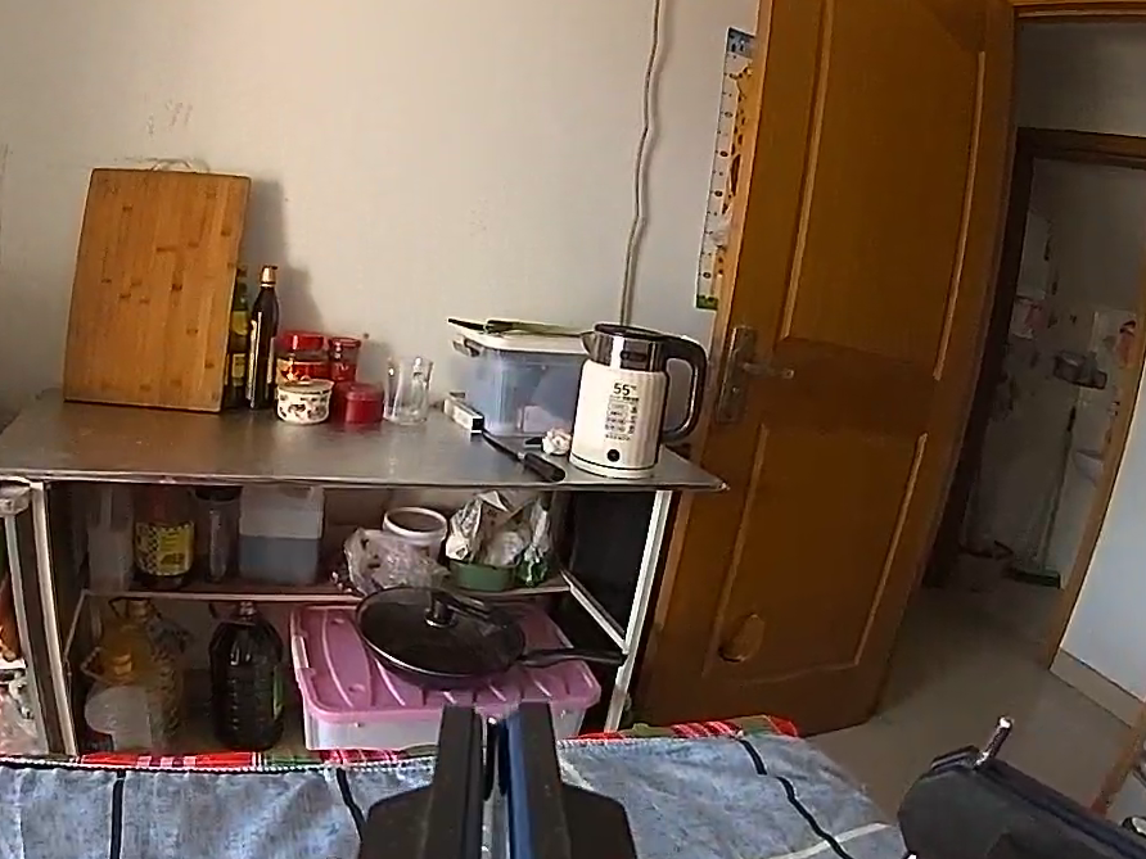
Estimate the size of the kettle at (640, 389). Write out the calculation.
True span ≈ 24.0 cm
Opposite edges: (632, 477), (647, 330)
Span in pixels = √((647 - 632)² + (477 - 330)²) = 148 px
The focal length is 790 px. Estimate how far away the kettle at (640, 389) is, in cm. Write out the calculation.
Distance = focal length × true span / span in pixels = 790 × 24.0 / 148 = 128.1 cm
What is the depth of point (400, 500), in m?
1.65
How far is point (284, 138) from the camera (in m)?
1.32
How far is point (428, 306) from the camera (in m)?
1.52
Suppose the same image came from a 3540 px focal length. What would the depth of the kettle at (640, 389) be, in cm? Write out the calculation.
Distance = focal length × true span / span in pixels = 3540 × 24.0 / 148 = 574.1 cm
